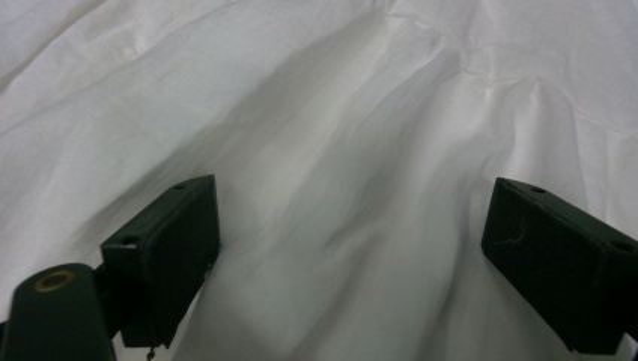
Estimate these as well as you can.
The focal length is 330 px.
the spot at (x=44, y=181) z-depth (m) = 0.123
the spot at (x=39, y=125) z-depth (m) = 0.144
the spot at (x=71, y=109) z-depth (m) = 0.148
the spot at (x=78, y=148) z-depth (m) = 0.133
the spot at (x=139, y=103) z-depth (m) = 0.152
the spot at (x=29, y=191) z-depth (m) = 0.119
